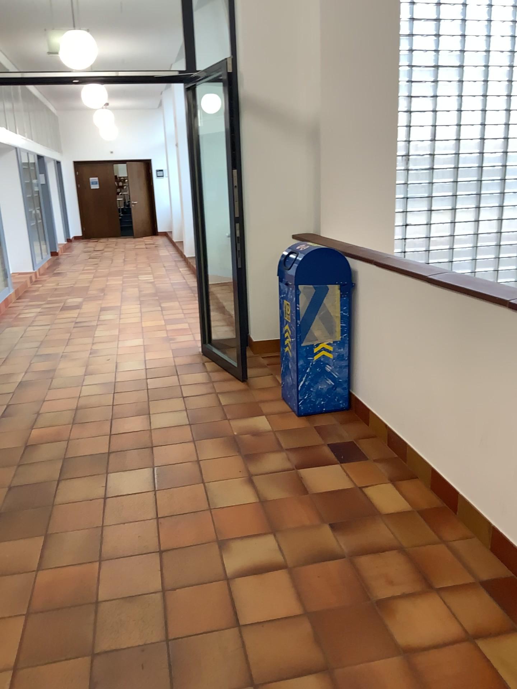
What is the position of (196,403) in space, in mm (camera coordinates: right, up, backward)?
(-426, -469, -4012)

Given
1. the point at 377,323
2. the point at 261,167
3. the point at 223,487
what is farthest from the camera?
the point at 261,167

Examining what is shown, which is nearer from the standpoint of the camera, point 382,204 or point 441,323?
point 441,323

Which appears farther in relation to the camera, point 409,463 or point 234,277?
point 234,277

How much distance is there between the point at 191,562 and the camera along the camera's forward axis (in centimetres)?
234

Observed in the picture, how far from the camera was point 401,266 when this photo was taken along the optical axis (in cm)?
298

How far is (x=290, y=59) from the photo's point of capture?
458 cm

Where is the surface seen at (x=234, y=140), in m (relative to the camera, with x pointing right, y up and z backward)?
(-0.16, 1.36, -3.95)

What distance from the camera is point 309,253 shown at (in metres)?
3.55

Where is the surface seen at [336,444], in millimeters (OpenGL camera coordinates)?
(460, -623, -3322)

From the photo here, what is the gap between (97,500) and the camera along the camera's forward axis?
111 inches

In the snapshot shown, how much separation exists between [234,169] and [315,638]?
303 cm

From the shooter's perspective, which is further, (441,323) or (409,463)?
(409,463)

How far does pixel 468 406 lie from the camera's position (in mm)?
2402

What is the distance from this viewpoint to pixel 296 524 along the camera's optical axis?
2.57m

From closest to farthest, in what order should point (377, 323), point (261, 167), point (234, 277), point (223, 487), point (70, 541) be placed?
point (70, 541) < point (223, 487) < point (377, 323) < point (234, 277) < point (261, 167)

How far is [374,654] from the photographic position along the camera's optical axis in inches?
73.5

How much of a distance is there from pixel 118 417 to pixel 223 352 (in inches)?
52.6

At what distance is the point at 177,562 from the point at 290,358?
161 cm

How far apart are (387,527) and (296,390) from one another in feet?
4.27

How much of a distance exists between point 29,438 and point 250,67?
3.22 metres

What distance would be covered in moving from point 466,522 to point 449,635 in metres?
0.66

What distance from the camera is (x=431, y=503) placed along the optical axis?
2.66 meters
